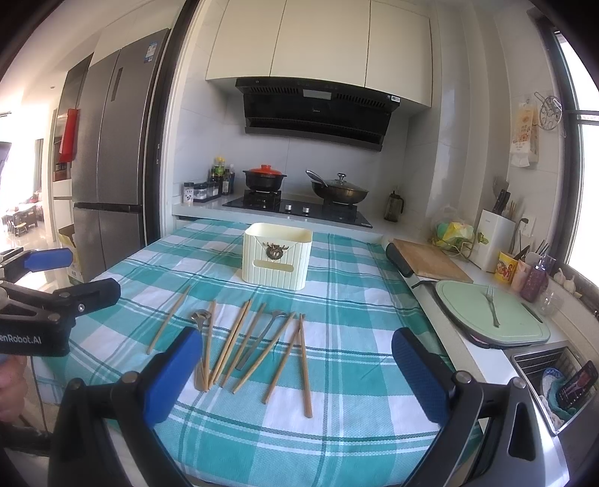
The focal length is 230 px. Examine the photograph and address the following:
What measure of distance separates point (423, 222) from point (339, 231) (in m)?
0.448

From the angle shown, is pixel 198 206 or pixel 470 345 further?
pixel 198 206

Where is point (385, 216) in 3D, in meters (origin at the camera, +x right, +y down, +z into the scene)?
(0.555, -0.178, 1.421)

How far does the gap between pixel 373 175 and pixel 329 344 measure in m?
1.332

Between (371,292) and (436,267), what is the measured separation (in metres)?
0.245

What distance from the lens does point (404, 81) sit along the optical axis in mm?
926

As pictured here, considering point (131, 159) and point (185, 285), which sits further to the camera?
point (131, 159)

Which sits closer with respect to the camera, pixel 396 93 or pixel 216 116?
pixel 396 93

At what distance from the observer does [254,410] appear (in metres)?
0.239

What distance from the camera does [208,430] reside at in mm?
194

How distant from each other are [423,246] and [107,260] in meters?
1.790

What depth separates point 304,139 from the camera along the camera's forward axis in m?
1.442

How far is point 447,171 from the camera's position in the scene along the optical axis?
3.100 feet

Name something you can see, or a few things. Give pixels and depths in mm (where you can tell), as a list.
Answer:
- sink rack [555,379]
- metal spoon [262,337]: 377 mm
- chopsticks [244,343]: 360 mm
- holder [277,257]: 534 mm

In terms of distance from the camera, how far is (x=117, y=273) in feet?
1.584

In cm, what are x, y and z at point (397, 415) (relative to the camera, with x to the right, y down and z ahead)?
(14.4, 24.4, 24.2)

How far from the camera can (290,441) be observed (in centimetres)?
20.0

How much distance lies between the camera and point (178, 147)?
974mm
